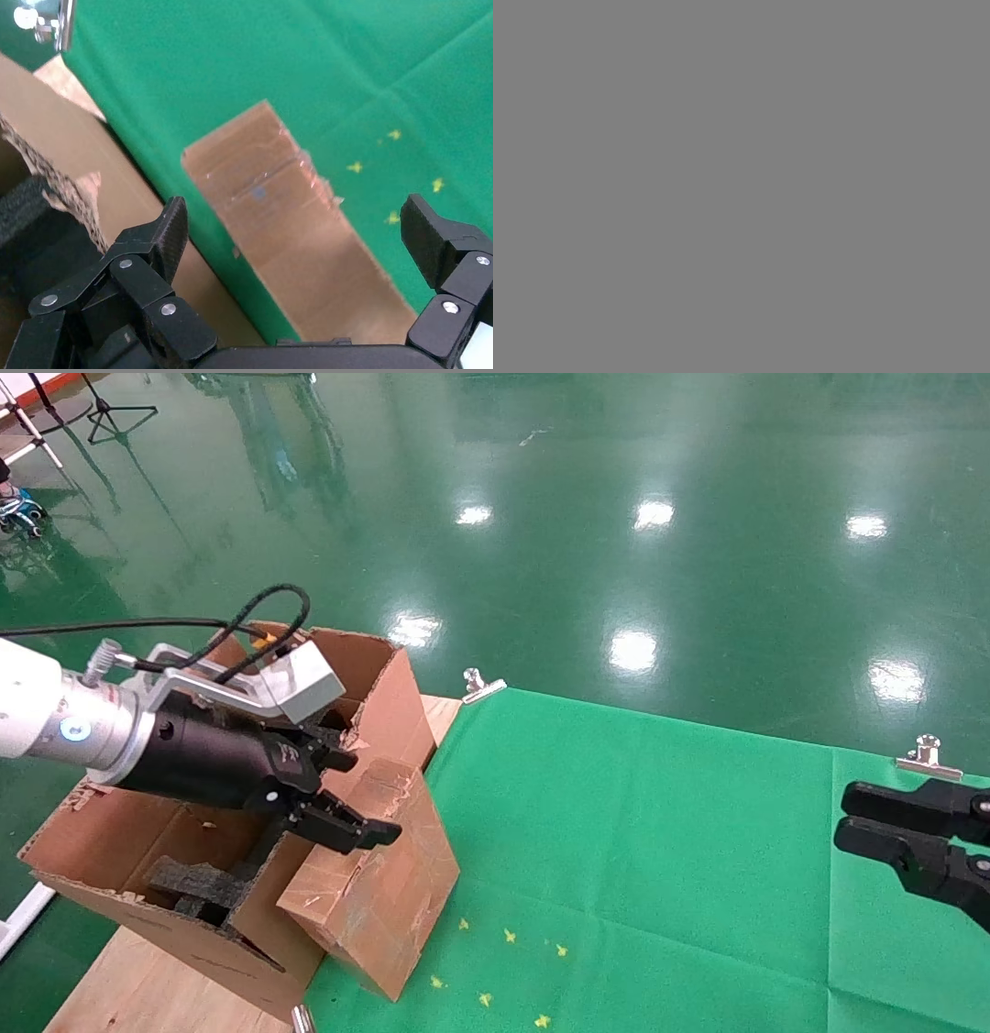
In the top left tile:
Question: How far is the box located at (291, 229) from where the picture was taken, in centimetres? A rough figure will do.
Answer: 15 centimetres

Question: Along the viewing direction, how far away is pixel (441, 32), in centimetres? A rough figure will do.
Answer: 40 centimetres

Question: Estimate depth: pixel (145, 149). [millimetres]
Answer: 405 millimetres

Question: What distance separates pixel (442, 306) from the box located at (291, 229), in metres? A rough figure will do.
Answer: 0.08 metres

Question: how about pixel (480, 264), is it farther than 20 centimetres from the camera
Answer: no

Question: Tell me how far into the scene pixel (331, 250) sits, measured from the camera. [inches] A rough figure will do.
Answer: 6 inches

